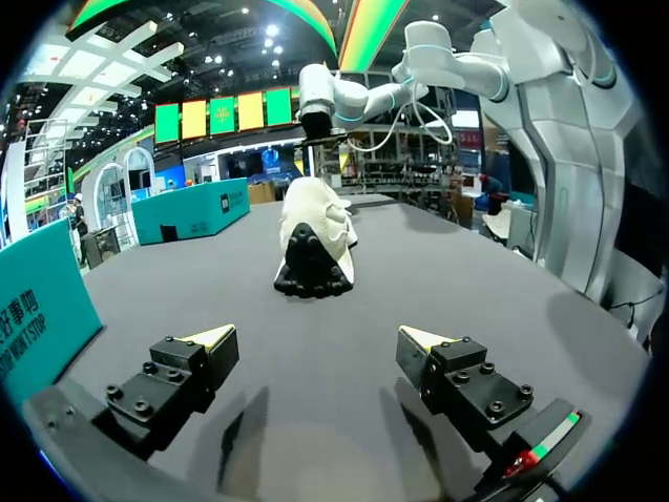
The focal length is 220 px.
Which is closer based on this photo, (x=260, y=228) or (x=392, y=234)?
(x=392, y=234)

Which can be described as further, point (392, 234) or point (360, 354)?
point (392, 234)

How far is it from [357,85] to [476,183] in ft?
14.62

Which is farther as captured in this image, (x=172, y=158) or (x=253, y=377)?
(x=172, y=158)

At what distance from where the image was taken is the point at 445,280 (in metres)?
0.24

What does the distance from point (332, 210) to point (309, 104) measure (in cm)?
39.1

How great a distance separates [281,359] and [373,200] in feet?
2.77

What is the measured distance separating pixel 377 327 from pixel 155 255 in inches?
20.00

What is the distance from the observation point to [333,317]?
0.648 ft

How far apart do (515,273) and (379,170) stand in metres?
2.58

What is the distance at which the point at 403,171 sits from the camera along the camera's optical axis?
2.55 m

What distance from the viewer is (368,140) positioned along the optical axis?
2401 mm

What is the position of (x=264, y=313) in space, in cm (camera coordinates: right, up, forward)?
(-6.9, -6.2, 20.7)

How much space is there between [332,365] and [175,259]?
39.4 centimetres

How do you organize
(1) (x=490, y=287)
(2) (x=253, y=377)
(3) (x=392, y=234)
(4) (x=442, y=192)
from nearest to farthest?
1. (2) (x=253, y=377)
2. (1) (x=490, y=287)
3. (3) (x=392, y=234)
4. (4) (x=442, y=192)

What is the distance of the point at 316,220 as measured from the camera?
0.21 m

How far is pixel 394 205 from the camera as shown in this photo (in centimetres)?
76.9

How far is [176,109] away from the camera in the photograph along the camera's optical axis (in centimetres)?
392.1

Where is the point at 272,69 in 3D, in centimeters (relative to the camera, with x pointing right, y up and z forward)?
(-159.2, 480.2, 425.9)

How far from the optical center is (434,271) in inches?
10.58

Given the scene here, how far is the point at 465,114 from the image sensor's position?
365.2cm

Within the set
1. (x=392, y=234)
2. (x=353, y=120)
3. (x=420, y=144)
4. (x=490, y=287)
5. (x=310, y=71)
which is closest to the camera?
(x=490, y=287)

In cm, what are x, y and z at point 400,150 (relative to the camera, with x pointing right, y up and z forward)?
(82.2, 123.2, 246.0)
